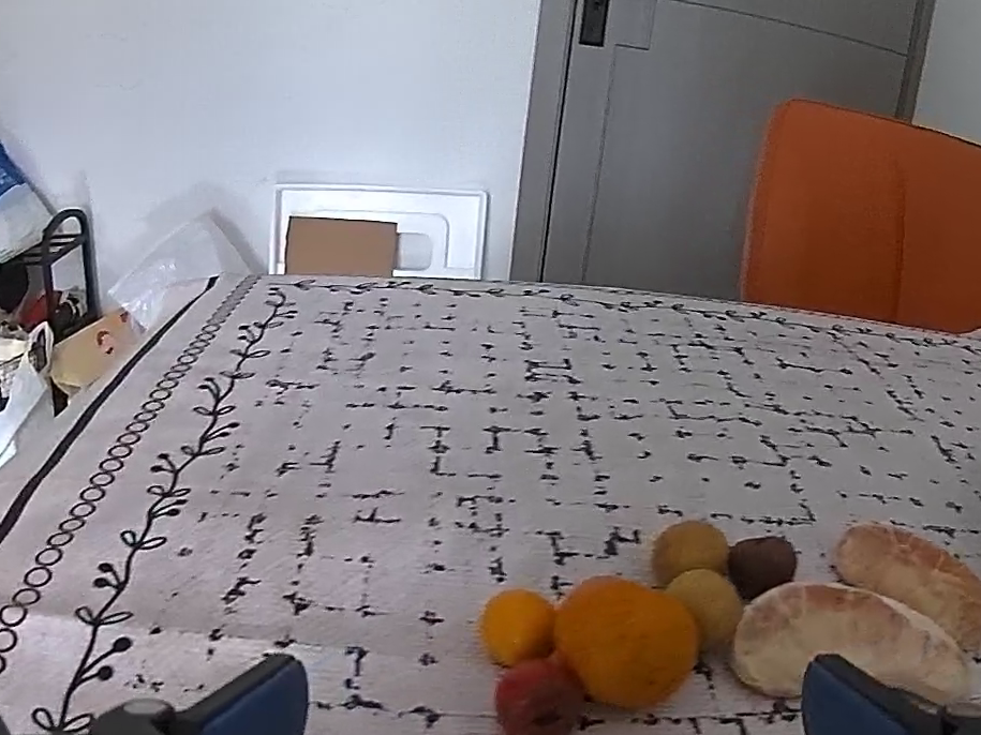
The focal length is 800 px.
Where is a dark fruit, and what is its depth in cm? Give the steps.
Position in the image: (540, 698)
Opposite edges: (495, 704), (583, 704)
Size in the image = 583 − 495 = 88 px
Physical size ≈ 2.4 cm
Distance = focal length × physical size ÷ size in the image = 800 × 2.4 ÷ 88 = 21.8 cm
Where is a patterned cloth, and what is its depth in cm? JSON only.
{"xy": [320, 470], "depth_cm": 31.4}
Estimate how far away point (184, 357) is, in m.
0.388
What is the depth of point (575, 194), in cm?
166.7
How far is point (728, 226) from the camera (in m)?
1.736
